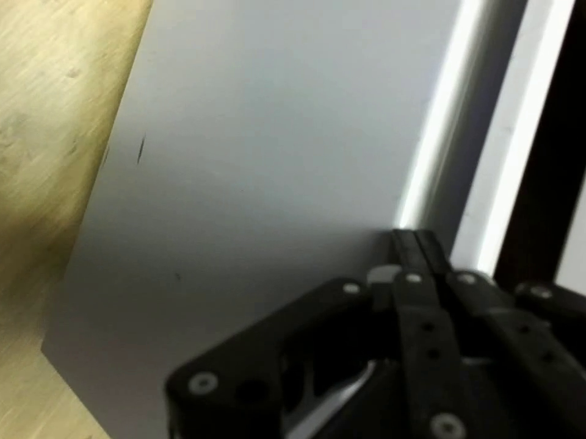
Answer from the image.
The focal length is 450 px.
**Question:** Say which is more distant from the camera: the spot at pixel (320,199) or the spot at pixel (478,389).
**Answer:** The spot at pixel (320,199).

**Question:** Which is at a greater distance from the camera, the spot at pixel (404,199) or the spot at pixel (452,346)?
**Answer:** The spot at pixel (404,199).

**Question:** How much distance separates the camera from the spot at pixel (354,188)?
**Answer:** 7.1 in.

